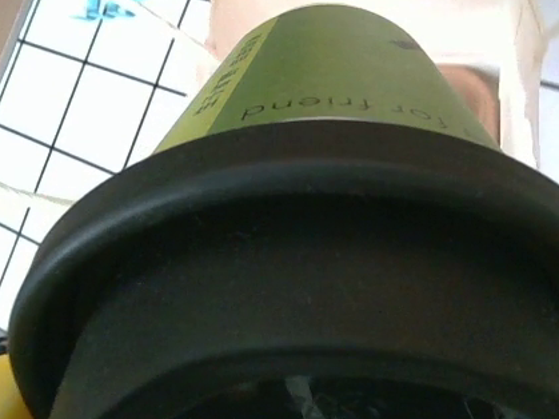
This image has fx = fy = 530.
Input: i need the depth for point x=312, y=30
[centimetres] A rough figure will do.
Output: 11
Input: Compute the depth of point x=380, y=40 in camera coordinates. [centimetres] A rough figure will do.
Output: 10
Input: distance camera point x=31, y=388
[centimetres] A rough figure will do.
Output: 7
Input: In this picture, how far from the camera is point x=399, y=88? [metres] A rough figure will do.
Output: 0.08
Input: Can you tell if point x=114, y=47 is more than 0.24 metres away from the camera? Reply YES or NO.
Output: YES.
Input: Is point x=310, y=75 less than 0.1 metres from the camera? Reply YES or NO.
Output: YES.
